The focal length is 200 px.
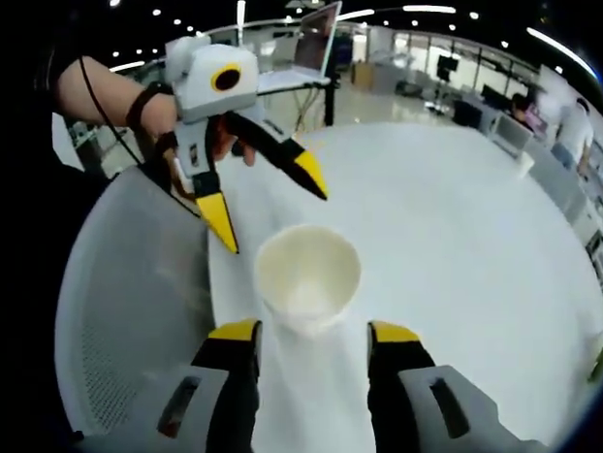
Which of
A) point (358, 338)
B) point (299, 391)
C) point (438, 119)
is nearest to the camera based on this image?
point (299, 391)

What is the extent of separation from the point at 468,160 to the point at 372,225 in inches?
18.91

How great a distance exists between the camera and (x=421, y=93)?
3.480m

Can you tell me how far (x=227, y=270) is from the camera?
0.266 metres

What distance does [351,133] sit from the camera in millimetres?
534

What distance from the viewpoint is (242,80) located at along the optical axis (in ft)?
0.464

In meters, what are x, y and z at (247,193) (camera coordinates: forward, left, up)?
(0.372, 0.100, 0.061)

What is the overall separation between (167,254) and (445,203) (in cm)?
47.3

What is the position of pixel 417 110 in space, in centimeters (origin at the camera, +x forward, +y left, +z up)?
(339.7, -243.7, 253.6)

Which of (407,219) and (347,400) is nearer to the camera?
(347,400)

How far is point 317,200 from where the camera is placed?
0.348 metres

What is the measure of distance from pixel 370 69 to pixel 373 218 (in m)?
4.976

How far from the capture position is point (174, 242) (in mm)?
244

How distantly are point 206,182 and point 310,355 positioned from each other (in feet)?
0.637

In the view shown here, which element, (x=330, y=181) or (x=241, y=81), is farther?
(x=330, y=181)

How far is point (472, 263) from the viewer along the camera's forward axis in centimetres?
23.9

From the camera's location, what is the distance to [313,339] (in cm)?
19.9
